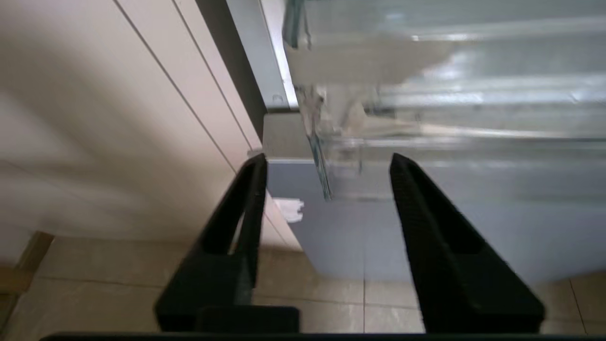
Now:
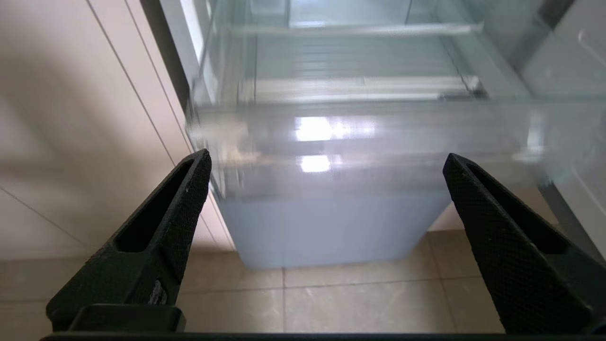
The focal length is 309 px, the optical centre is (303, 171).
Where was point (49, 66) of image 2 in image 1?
[42, 46]
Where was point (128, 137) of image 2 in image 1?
[174, 141]
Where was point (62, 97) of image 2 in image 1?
[77, 91]
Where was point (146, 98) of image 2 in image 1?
[190, 91]
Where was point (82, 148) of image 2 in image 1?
[121, 152]
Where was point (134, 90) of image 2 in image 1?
[171, 79]
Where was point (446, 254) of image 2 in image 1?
[597, 290]
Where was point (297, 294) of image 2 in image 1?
[380, 315]
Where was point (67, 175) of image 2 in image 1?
[113, 177]
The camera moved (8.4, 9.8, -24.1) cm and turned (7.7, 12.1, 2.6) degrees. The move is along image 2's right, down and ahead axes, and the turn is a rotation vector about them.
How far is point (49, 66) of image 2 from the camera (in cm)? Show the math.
Same point in image 1: (42, 46)
Lens distortion: small
With the camera's turn undone = (42, 46) rotated by (-7.7, -12.1, -2.6) degrees = (-84, 84)
Shift in x = -84 - 49 = -133 px
Pixels from centre = -84 - 303 = -387 px
Depth = (focal length · move right - pixels from centre · move ahead) / shift = (309 · 8.4 - (-387) · (-24.1)) / (-133) = (2595.6 - 9326.7) / (-133) = -6731.1 / (-133) = 50.6 cm
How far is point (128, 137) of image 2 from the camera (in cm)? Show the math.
Same point in image 1: (174, 141)
Lens distortion: small
With the camera's turn undone = (174, 141) rotated by (-7.7, -12.1, -2.6) degrees = (89, 190)
Shift in y = 190 - 137 = 53 px
Pixels from centre = 190 - 171 = 19 px
Depth = (focal length · move down - pixels from centre · move ahead) / shift = (309 · 9.8 - 19 · (-24.1)) / 53 = (3028.2 - (-457.9)) / 53 = 3486.1 / 53 = 65.8 cm
